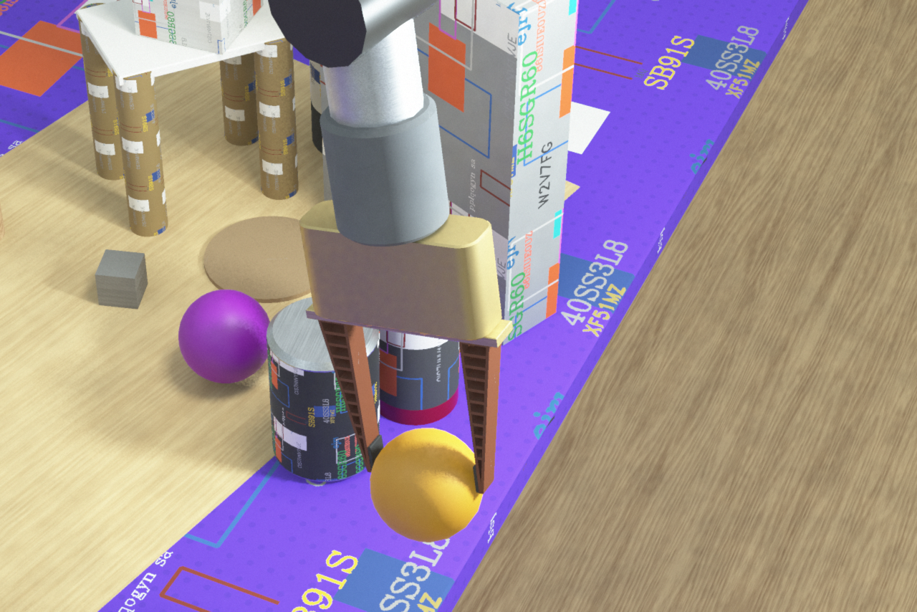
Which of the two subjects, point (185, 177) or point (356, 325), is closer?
point (356, 325)

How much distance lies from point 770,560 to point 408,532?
59.70 inches

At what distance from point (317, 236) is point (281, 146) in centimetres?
49.4

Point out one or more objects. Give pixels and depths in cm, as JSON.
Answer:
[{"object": "can", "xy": [312, 398], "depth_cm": 129.0}, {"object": "ball", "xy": [224, 336], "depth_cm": 137.2}]

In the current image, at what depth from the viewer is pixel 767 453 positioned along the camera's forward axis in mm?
2708

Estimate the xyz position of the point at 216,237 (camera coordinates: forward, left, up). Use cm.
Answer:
(153.6, 18.8, 5.3)

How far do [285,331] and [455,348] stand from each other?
0.431ft

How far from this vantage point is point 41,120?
1.654 m

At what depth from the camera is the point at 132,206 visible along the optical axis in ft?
5.003

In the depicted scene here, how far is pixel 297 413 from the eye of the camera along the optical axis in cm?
130.2

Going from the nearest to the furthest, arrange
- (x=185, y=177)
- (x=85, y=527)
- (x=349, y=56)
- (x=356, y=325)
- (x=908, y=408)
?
1. (x=349, y=56)
2. (x=356, y=325)
3. (x=85, y=527)
4. (x=185, y=177)
5. (x=908, y=408)

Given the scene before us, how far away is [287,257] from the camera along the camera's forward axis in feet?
4.983

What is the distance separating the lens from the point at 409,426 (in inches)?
54.67

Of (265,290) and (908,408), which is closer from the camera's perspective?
(265,290)

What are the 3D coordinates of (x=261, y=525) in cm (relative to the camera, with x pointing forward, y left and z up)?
(131.4, 13.1, -14.6)

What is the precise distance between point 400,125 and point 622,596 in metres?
1.593

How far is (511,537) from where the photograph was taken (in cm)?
258.1

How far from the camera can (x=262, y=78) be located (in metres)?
1.506
